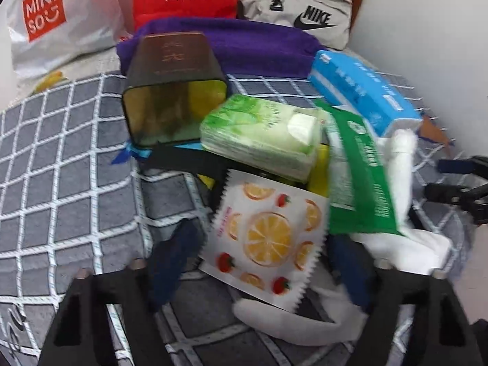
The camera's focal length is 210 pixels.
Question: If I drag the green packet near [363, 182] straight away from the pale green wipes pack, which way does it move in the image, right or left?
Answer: right

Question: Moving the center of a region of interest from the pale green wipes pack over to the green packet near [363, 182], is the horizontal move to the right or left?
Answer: right

